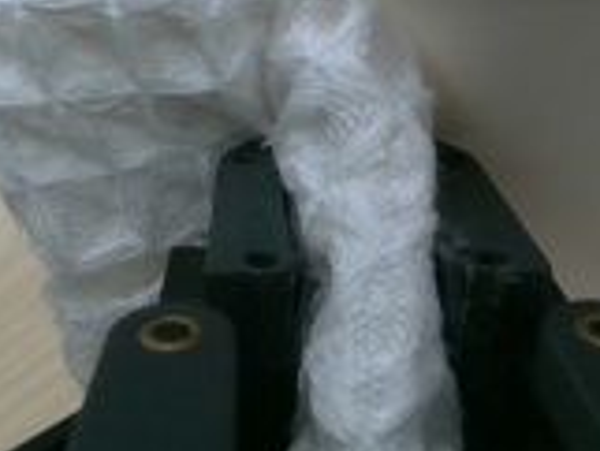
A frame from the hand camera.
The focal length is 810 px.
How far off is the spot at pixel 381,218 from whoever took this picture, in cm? 8.5 cm
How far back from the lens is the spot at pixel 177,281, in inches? 3.4 in
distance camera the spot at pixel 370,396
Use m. 0.075 m
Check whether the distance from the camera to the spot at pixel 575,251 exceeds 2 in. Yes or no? yes
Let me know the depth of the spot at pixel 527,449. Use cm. 8.0 cm
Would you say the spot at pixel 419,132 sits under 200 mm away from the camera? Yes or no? yes
